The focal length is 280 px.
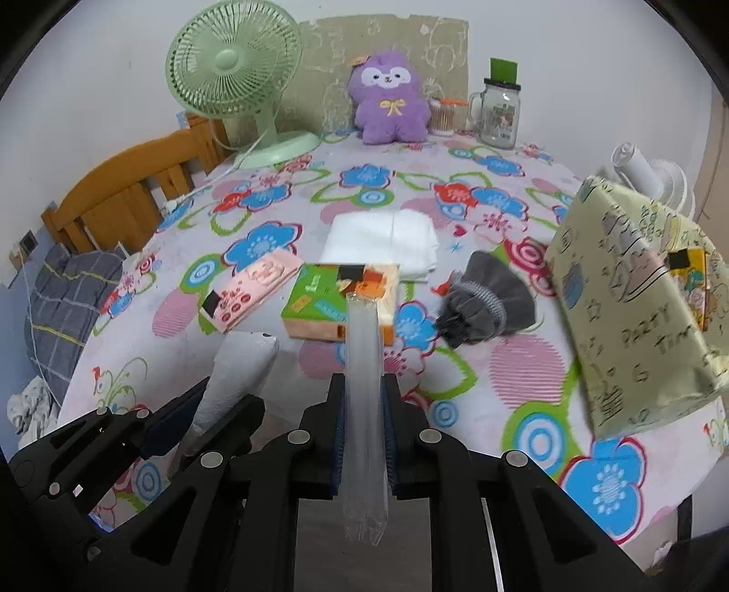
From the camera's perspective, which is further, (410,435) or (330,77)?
(330,77)

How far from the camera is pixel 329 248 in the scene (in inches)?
8.59

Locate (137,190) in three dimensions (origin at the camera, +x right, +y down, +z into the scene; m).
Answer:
(-0.636, -0.346, 0.548)

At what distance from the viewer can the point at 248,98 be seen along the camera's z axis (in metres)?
0.306

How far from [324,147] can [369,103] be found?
0.387ft

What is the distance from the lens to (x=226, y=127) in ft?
1.650

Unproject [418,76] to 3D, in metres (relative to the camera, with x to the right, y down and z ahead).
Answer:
(0.108, -0.452, 0.390)

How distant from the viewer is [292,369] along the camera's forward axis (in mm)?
174

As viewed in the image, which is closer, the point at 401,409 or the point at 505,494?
the point at 505,494

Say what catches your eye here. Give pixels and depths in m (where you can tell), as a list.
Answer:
- flowered tablecloth [523, 373]: 0.156 m
- folded clear plastic bag [361, 337]
- green fan [232, 68]
- yellow-green gift bag [638, 300]
- green tissue box [337, 300]: 0.172 m
- folded white cloth [382, 237]: 0.215 m

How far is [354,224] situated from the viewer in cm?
22.8

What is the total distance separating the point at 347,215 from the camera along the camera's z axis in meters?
0.239

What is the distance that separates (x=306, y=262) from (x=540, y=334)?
19.8 cm

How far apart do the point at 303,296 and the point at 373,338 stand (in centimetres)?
7.5

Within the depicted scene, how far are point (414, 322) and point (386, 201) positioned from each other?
0.169 metres

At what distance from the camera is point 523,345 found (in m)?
0.169

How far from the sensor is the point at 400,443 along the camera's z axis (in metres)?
0.077

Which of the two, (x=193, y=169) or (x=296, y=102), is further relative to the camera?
(x=193, y=169)
